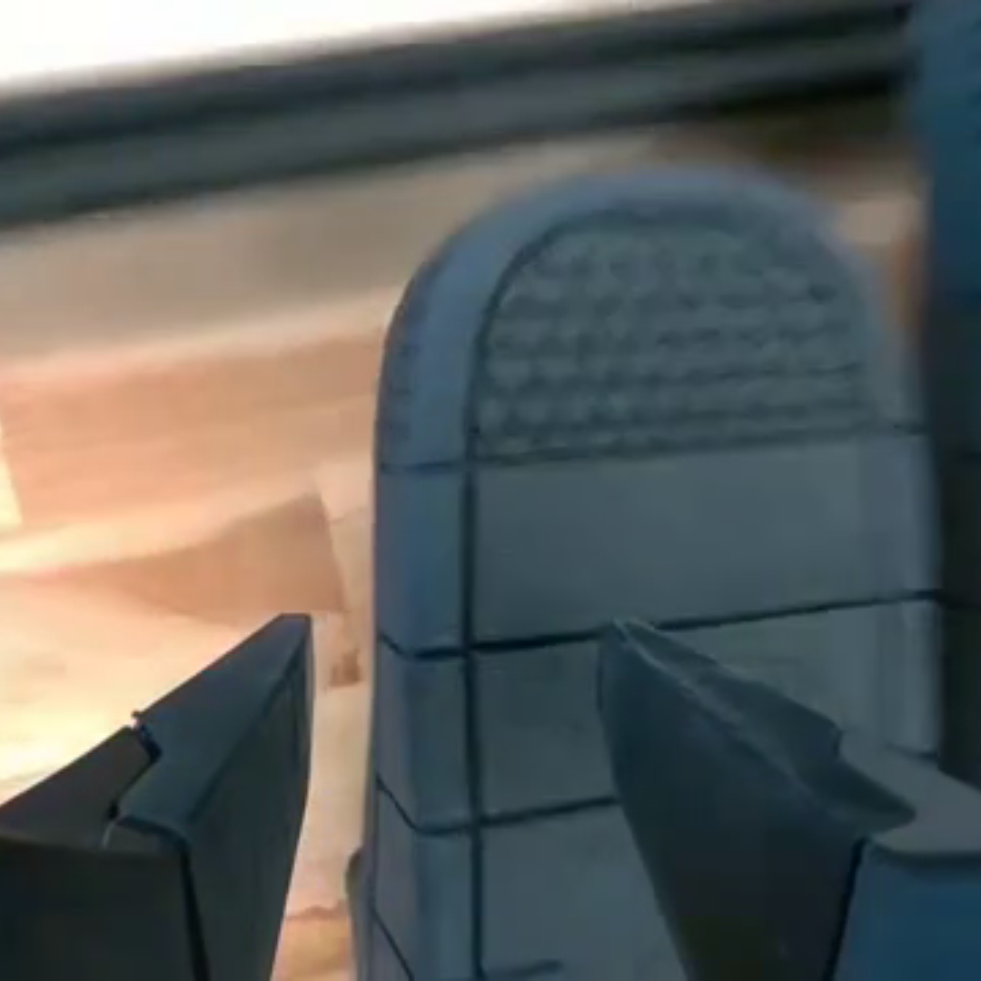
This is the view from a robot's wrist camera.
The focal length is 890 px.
Does the end effector need a leftward or rightward shift to align with the grey slide near column 652, row 459?
right
Forward gap along the gripper's pointing direction between gripper tips and the grey slide near column 652, row 459?
roughly 0.6 in
Determine the vertical component, in the gripper camera image, of the grey slide near column 652, row 459's offset from the gripper's pointing line.
0.8 in up
